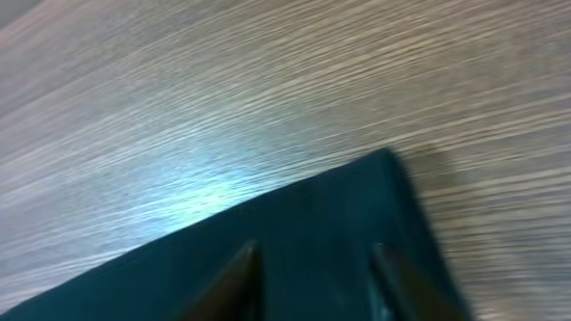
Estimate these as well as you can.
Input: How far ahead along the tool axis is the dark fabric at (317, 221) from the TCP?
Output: It's 5.3 centimeters.
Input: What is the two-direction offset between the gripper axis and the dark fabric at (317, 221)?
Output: The gripper should go 0.3 centimeters left and 3.1 centimeters down.
